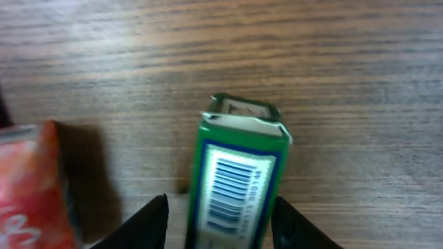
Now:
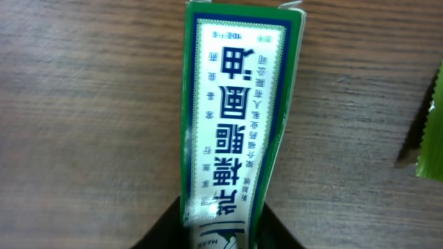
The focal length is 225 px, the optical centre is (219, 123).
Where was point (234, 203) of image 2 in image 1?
out of view
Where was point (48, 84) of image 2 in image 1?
[406, 92]
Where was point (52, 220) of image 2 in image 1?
[369, 225]
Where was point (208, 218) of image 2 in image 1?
out of view
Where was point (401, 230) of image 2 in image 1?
out of view
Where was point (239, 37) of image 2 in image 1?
moved
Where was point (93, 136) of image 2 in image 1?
[441, 143]
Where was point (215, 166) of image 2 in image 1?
out of view
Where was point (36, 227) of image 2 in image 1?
[352, 231]
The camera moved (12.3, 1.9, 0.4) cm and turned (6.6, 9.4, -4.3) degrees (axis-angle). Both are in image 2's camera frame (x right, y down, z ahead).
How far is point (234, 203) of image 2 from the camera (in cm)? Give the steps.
Match in image 1: out of view, so can't triangulate
Depth ≈ 7.5 cm
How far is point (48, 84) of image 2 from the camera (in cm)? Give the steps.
Match in image 1: (406, 92)
Lens distortion: small
Corrected for the turn = (406, 92) rotated by (-6.6, -9.4, 4.3) degrees = (351, 131)
Shift in x = 351 - 48 = 303 px
Pixels from centre = 351 - 219 = 132 px
Depth = (focal length × move right - pixels from centre × move ahead) / shift = (225 × 12.3 - 132 × 0.4) / 303 = (2767.5 - 52.8) / 303 = 2714.7 / 303 = 9.0 cm
